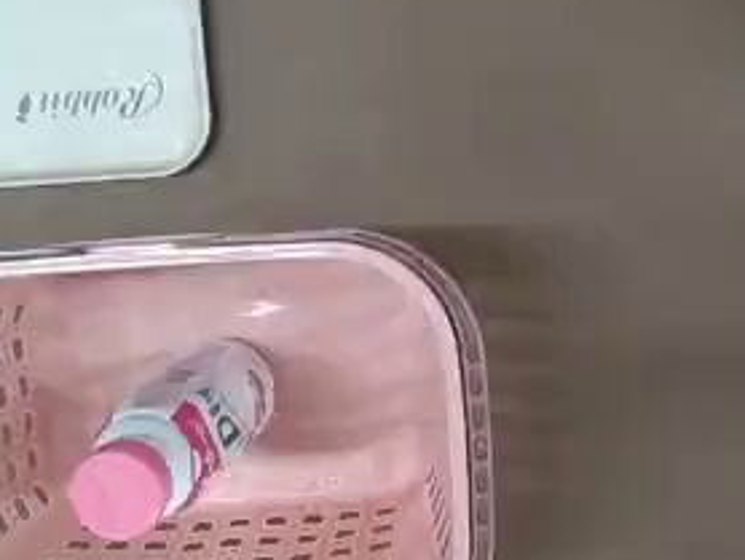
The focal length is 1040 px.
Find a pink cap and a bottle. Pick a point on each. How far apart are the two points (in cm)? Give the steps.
Pink cap: pixel (119, 491), depth ≈ 43.3 cm
Bottle: pixel (188, 419), depth ≈ 48.3 cm
Difference across the image ≈ 2.9 cm
Depth difference = 48.3 − 43.3 = 5.0 cm
Straight-line distance = √(difference across the image² + depth difference²) = √(2.9² + 5.0²) = 5.8 cm
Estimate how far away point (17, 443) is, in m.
0.602
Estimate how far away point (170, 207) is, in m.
0.619
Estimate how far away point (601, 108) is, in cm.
61.2
